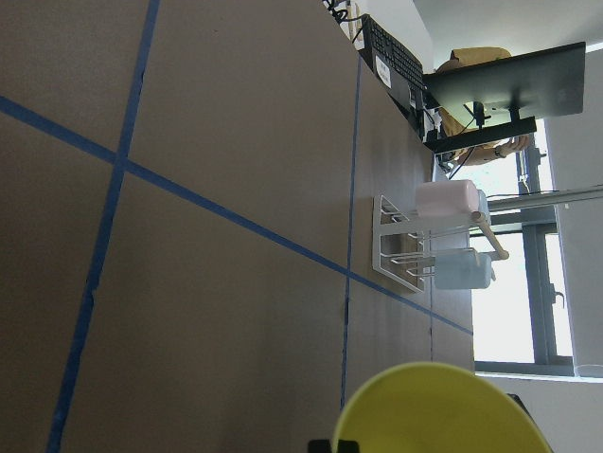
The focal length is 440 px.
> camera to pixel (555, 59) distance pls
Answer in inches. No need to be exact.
35 in.
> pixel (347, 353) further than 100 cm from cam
Nope.
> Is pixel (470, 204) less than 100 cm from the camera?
Yep.
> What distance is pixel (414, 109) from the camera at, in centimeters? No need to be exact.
122 cm.
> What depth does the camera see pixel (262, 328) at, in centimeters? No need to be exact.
47 cm.
